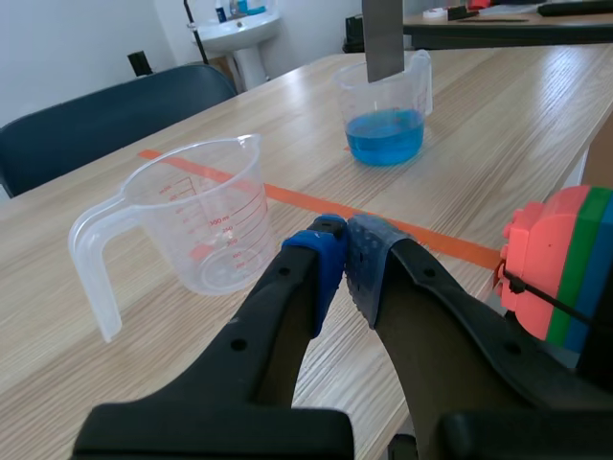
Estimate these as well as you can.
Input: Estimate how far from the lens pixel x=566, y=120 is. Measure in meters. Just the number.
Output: 0.385
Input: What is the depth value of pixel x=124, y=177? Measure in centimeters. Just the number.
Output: 50.5
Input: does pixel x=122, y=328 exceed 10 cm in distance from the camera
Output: yes
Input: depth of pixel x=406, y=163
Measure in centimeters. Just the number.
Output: 37.6
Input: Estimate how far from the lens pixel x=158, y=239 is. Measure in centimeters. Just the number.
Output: 22.6
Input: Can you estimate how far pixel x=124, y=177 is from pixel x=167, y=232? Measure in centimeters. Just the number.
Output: 34.1
